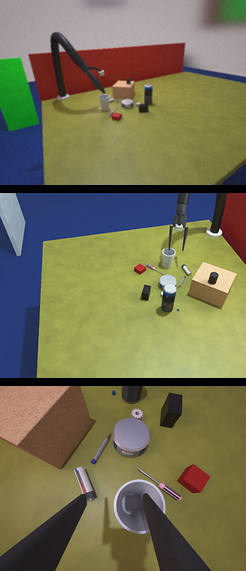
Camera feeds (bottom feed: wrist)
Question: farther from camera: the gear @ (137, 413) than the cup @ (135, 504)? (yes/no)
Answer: yes

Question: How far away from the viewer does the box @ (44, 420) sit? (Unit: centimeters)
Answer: Its depth is about 14.3 cm.

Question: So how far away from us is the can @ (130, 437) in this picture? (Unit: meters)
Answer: Roughly 0.211 m from the viewpoint.

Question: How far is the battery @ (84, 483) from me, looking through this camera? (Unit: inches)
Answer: I'd estimate 7.7 in.

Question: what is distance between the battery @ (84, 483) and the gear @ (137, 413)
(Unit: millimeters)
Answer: Straight line: 218 mm.

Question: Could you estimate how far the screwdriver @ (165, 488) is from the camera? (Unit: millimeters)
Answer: Approximately 213 mm.

